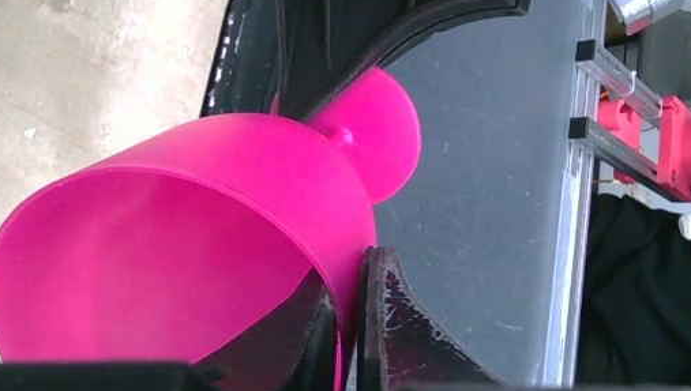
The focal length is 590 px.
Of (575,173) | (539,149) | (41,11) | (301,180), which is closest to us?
(301,180)

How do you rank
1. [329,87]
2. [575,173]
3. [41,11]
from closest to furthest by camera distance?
[329,87] < [41,11] < [575,173]

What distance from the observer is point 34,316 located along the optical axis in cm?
14.3

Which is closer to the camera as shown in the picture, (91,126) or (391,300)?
(391,300)

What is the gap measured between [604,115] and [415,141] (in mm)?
668

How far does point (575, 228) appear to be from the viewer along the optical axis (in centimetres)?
76.3

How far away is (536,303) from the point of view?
70.5 centimetres

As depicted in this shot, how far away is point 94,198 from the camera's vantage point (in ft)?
0.497

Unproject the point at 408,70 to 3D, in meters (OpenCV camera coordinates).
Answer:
(0.060, -0.118, 0.544)

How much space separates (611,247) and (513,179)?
0.407 m

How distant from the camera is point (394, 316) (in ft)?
0.331

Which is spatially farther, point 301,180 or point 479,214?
point 479,214

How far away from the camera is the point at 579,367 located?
949 mm

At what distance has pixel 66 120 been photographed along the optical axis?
35.4 cm

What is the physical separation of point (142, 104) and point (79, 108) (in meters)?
0.038

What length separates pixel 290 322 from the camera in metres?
0.099

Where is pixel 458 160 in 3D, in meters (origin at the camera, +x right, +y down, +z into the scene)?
(0.117, -0.037, 0.597)

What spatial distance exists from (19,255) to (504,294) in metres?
0.587

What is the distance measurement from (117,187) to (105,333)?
0.037 meters

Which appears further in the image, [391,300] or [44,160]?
[44,160]

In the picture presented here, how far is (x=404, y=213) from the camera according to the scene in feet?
1.781

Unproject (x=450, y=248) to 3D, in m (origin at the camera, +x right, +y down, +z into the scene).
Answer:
(0.107, 0.053, 0.590)

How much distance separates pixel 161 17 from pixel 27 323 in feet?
0.963
